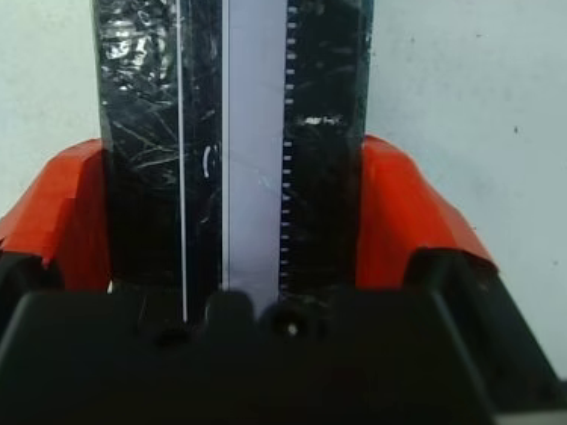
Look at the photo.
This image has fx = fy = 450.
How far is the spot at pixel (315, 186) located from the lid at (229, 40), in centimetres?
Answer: I'd say 3.9cm.
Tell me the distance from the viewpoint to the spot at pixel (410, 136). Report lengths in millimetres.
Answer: Maybe 170mm.
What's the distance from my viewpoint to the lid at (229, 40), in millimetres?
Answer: Close to 98mm.
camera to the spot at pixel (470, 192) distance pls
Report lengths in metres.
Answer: 0.174m or so.
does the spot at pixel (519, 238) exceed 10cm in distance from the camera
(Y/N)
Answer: Y
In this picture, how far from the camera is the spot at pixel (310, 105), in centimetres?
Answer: Roughly 10.5cm from the viewpoint.
